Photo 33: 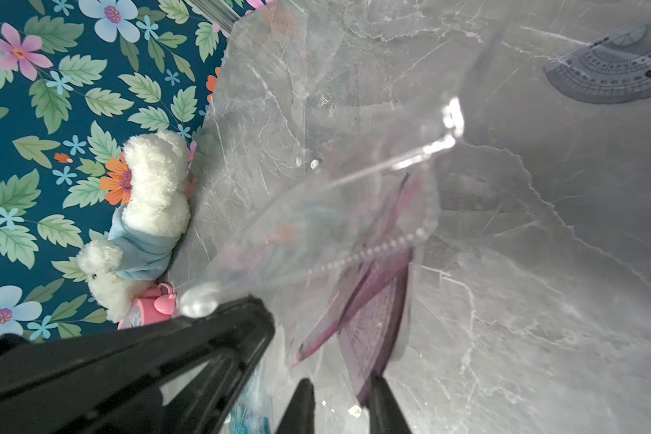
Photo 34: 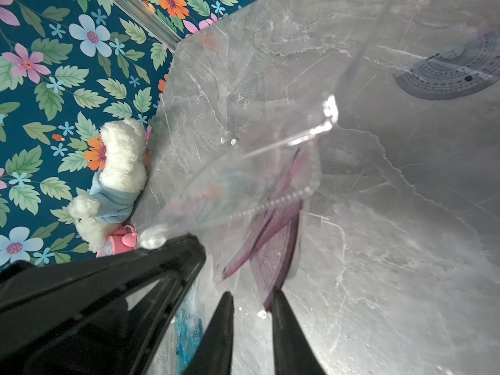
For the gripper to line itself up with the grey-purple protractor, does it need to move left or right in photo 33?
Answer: right
